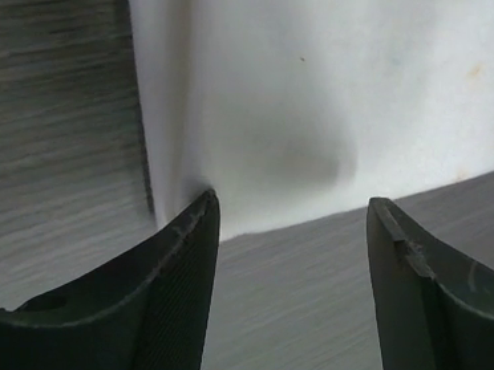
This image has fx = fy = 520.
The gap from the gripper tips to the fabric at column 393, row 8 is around 6.0cm.
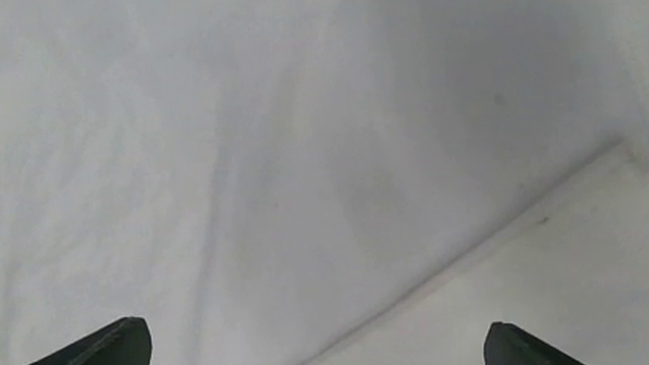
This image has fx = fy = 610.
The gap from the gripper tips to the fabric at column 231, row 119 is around 13.5cm.
